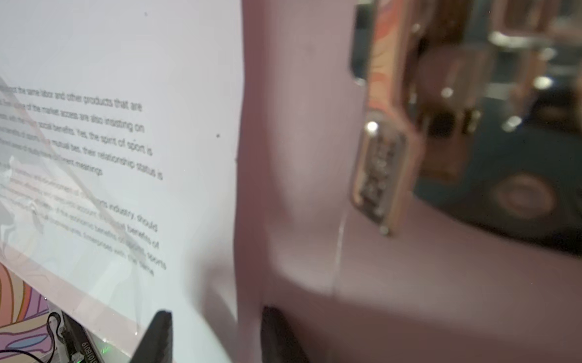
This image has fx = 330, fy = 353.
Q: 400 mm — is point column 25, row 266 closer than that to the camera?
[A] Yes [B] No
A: [A]
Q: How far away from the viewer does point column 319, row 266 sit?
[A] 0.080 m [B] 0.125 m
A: [A]
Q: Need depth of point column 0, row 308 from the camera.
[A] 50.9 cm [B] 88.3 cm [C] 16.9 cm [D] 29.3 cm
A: [A]
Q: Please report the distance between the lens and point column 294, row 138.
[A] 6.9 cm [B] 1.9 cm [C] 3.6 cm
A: [A]
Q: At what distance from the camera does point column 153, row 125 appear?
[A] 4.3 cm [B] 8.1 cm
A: [B]
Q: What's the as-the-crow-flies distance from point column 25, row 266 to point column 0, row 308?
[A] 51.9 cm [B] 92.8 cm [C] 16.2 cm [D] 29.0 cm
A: [A]
